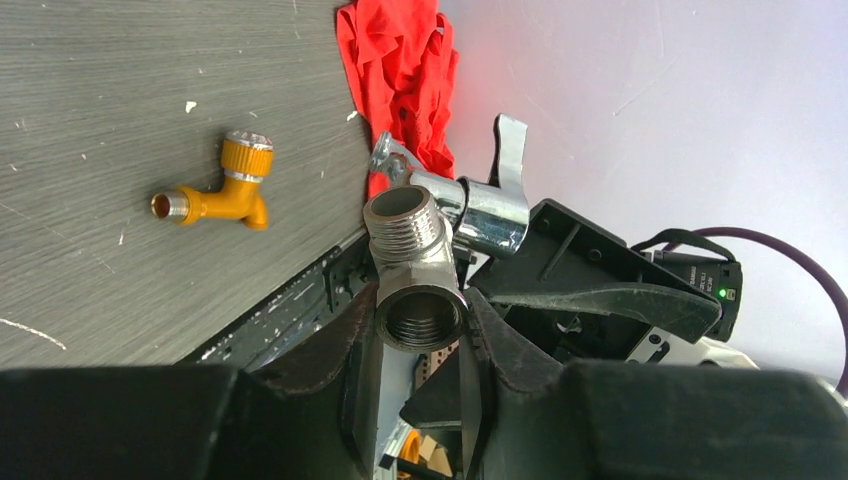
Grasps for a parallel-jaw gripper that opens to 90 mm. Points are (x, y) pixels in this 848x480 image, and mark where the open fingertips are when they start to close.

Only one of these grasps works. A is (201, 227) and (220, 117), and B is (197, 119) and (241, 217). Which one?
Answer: A

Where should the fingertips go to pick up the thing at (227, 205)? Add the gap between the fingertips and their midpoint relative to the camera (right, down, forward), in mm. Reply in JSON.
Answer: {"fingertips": [[211, 229], [230, 116]], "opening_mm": 90, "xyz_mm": [-160, -55, 339]}

